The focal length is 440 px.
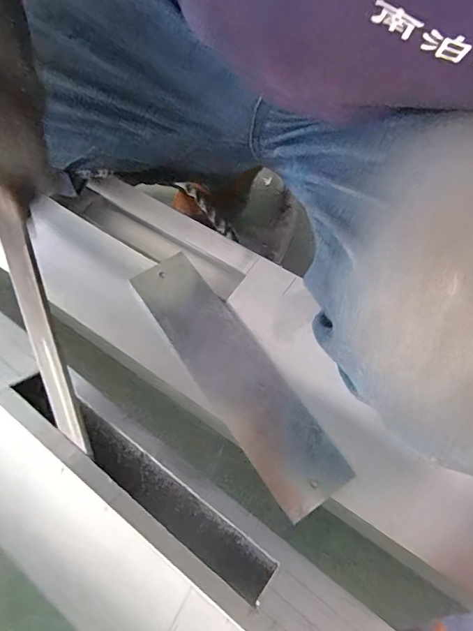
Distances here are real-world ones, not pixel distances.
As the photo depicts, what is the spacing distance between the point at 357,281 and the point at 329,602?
15.6cm

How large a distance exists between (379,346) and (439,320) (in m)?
0.025

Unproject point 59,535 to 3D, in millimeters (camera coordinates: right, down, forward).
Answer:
(-109, 135, 271)

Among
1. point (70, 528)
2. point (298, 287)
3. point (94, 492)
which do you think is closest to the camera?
point (94, 492)

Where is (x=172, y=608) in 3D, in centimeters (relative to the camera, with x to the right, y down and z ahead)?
(-3.2, 14.6, 21.9)

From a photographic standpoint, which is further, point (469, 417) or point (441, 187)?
point (441, 187)

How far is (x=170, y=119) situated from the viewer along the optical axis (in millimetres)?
388

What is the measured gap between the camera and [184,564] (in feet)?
0.686

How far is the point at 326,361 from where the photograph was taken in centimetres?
35.6

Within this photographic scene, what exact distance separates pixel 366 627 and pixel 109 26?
44.3cm

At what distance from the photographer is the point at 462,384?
160 mm

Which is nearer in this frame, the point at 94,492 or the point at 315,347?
the point at 94,492

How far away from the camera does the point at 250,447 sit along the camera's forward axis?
33.9 cm

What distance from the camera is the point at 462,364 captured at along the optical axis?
157 millimetres

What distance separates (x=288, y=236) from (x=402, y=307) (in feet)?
1.790

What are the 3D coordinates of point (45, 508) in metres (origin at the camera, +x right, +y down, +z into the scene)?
(-0.116, 0.117, 0.267)

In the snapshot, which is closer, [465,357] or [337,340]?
[465,357]

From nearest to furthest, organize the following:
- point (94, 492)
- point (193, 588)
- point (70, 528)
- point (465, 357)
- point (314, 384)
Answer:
1. point (465, 357)
2. point (193, 588)
3. point (94, 492)
4. point (70, 528)
5. point (314, 384)

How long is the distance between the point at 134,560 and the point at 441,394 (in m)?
0.172

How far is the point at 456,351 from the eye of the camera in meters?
0.156

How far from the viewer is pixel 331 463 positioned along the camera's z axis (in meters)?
0.323

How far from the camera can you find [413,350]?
0.529 ft

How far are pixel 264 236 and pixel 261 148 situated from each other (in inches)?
11.76
